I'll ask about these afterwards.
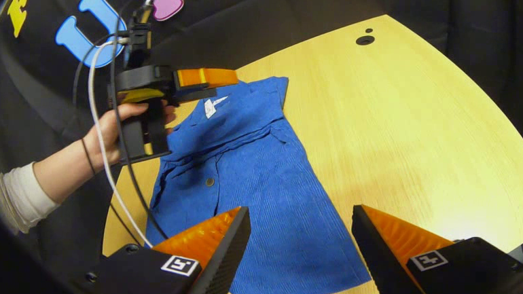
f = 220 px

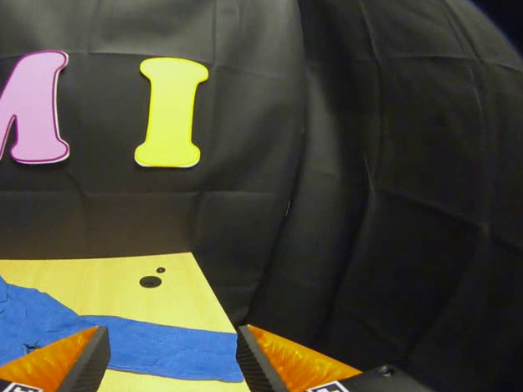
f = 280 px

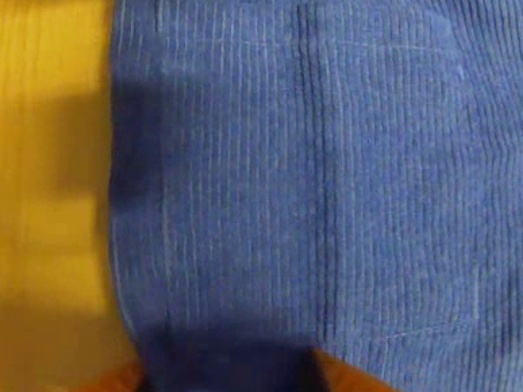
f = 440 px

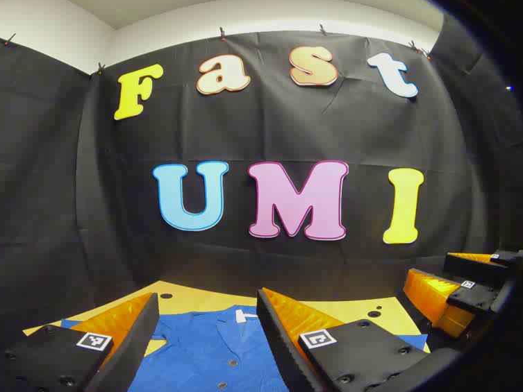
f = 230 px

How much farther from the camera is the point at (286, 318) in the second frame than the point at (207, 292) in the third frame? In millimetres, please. 724 millimeters.
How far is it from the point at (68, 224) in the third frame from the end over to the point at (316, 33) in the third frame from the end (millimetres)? 996 millimeters.
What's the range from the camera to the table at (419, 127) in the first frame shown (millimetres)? 280 millimeters.
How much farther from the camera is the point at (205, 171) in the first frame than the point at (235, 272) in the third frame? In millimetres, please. 339 millimeters.
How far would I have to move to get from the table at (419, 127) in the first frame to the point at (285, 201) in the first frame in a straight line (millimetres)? 256 millimeters.
